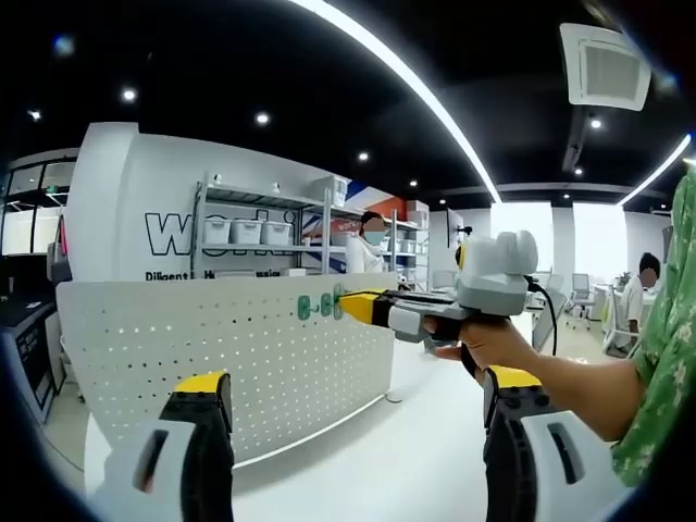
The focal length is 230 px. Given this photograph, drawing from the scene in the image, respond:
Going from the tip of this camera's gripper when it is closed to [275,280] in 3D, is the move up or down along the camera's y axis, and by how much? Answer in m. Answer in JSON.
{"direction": "up", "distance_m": 0.029}

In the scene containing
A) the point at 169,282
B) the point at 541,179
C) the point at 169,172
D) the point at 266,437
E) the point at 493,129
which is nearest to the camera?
the point at 169,282

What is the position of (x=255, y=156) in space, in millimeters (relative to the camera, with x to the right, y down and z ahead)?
(-1311, -1466, 2606)

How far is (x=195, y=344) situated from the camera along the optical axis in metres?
0.255

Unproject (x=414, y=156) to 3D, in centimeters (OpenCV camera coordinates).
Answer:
(106.2, -191.4, 357.1)

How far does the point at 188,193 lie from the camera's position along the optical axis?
201.3 centimetres

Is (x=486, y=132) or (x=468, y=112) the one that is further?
(x=486, y=132)

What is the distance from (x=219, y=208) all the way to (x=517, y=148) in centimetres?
438.4

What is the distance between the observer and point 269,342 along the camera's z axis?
34.4 cm

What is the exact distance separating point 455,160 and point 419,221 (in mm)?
1700

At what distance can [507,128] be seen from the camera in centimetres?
221.6

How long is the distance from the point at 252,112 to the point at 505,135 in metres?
3.435

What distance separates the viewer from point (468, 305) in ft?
0.565

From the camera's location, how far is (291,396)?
14.78 inches

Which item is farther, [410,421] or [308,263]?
[308,263]

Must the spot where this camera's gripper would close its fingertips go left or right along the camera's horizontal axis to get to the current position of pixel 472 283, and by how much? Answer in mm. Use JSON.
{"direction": "right", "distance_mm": 99}

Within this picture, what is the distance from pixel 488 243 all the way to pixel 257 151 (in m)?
3.209

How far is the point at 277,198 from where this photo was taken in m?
2.396

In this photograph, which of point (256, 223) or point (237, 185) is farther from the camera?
point (237, 185)

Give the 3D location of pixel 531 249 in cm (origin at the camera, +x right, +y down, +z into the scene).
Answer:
(15.0, -1.4, 15.1)

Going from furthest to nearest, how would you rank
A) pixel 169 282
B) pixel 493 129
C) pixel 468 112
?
pixel 493 129, pixel 468 112, pixel 169 282

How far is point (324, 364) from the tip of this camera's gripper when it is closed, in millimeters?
348

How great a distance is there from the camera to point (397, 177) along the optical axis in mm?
4545

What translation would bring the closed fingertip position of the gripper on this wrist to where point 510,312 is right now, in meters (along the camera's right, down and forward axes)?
(0.137, -0.011, 0.037)

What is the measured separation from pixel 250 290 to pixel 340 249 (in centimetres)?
268.7

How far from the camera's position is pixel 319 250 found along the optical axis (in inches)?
106.09

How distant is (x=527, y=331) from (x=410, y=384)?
929 millimetres
